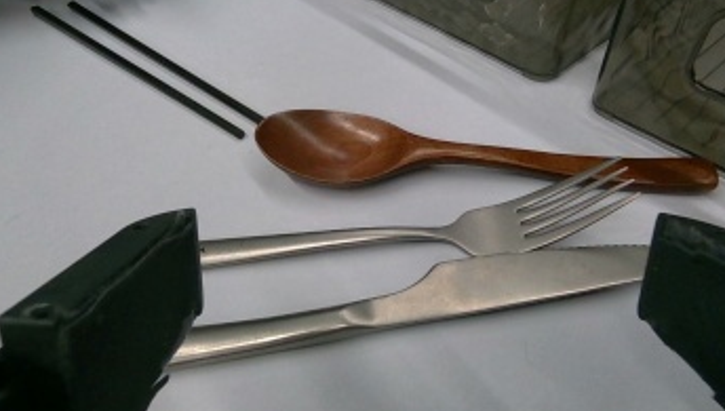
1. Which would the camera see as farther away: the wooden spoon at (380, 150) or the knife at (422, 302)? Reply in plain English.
The farther one is the wooden spoon.
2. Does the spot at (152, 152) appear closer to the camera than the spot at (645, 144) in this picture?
no
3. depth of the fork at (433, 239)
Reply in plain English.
Approximately 6.7 inches.
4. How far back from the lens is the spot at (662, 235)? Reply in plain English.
Around 3.1 inches.
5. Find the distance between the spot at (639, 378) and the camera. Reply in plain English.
5.2 inches, roughly.
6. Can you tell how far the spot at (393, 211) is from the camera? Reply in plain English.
About 7.2 inches from the camera.
